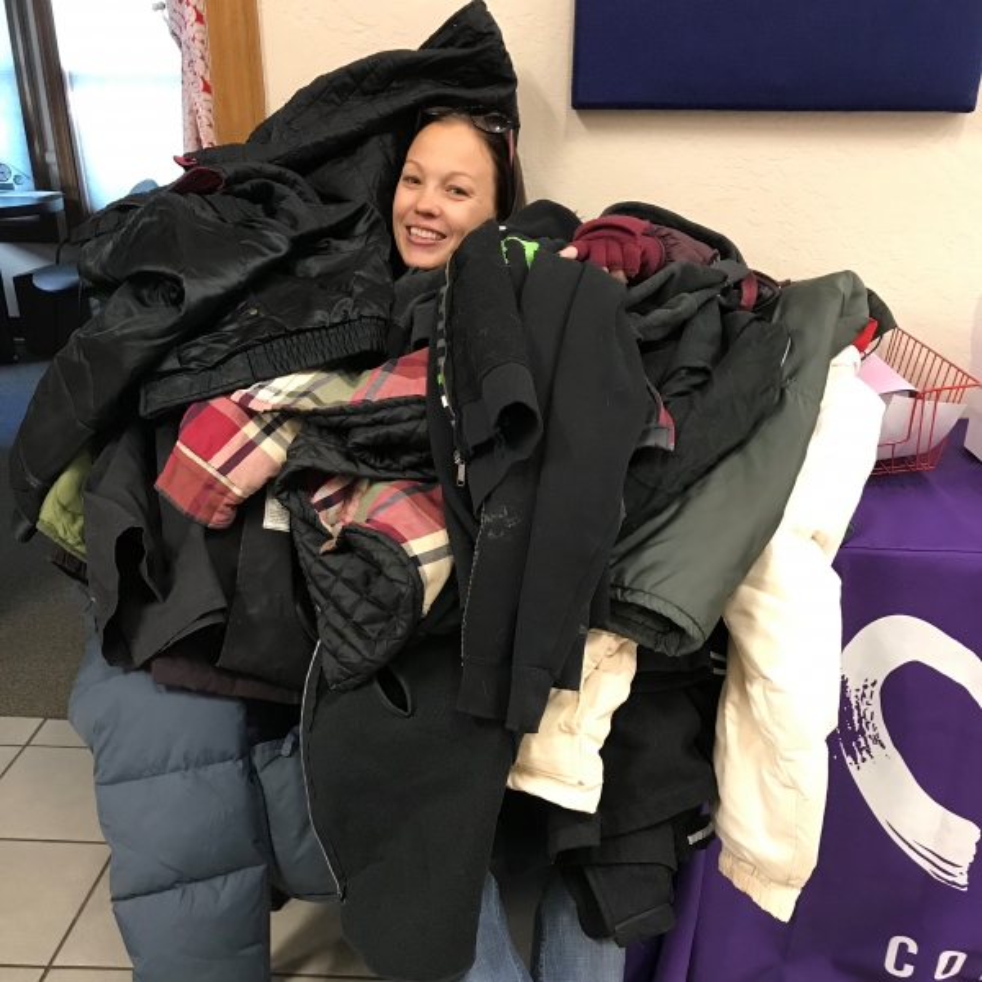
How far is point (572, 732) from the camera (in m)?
0.792
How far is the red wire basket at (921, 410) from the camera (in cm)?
127.2
